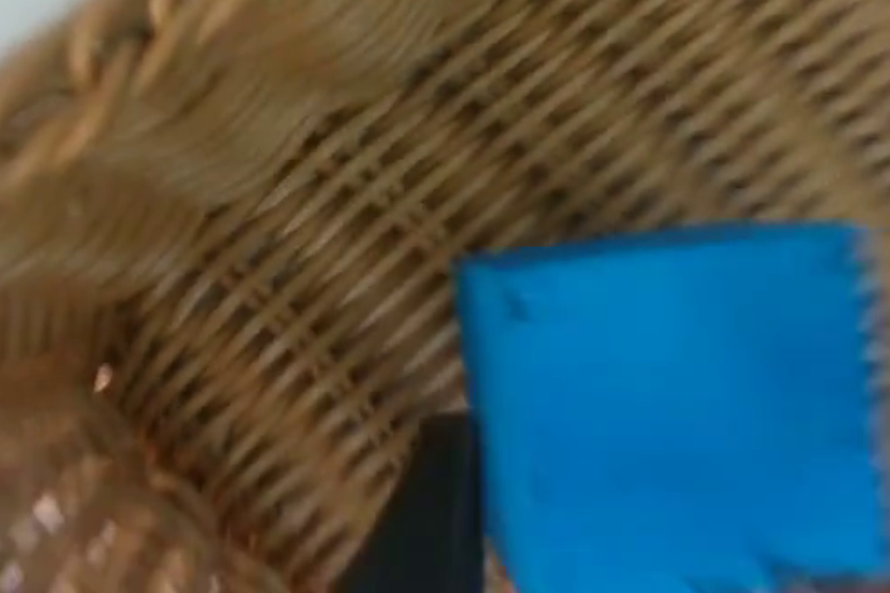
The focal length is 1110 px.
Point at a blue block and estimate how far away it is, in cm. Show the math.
Position in the image: (677, 405)
Endpoints: (482, 432), (873, 395)
Span in the image = √((873 - 482)² + (432 - 395)²) = 393 px
Real span ≈ 5.2 cm
Distance = focal length × real span / span in the image = 1110 × 5.2 / 393 = 14.7 cm
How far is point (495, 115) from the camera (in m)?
0.198
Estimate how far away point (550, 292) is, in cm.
14.4
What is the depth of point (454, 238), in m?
0.197
